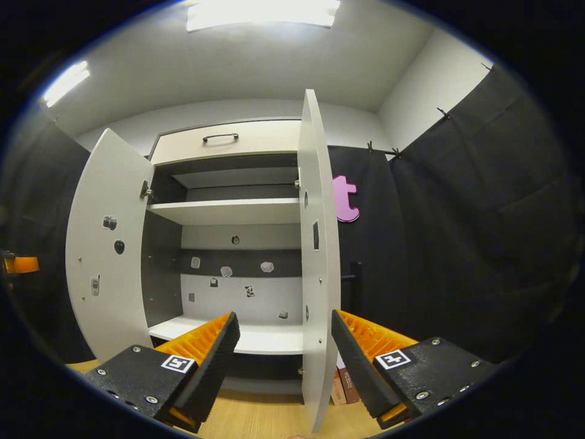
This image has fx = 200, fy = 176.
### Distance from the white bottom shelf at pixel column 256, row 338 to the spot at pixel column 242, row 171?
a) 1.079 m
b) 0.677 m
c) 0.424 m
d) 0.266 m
b

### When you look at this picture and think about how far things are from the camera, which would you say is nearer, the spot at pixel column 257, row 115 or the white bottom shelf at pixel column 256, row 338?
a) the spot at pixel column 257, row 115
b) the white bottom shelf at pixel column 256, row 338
b

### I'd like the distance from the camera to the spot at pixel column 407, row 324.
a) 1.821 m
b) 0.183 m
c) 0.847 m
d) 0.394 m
c

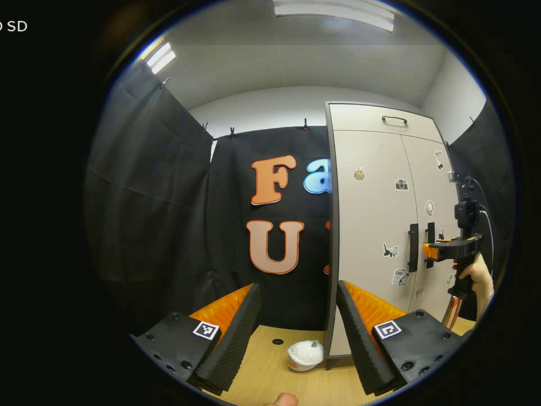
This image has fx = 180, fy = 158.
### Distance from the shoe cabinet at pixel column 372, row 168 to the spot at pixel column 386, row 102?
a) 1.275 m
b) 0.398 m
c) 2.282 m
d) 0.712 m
c

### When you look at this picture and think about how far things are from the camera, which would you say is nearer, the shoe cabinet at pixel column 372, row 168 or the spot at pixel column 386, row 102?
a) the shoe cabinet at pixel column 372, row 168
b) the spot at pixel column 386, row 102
a

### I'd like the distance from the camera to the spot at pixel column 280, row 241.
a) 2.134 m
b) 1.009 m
b

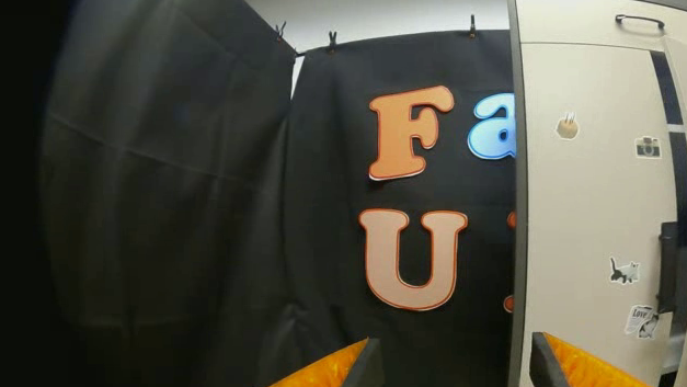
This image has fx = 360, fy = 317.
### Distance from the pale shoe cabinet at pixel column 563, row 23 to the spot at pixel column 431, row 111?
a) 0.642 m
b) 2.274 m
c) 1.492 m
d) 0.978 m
a

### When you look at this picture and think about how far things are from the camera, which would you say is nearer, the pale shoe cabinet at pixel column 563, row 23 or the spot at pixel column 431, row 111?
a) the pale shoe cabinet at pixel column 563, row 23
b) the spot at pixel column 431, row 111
a

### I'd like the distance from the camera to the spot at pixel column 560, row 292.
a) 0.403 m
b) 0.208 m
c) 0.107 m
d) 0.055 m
a

